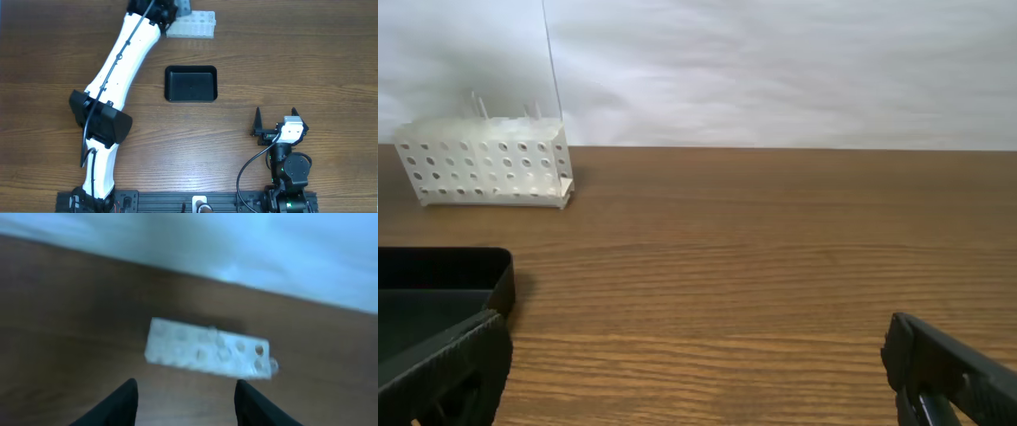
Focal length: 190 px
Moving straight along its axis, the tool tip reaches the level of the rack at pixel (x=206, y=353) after 15 centimeters.
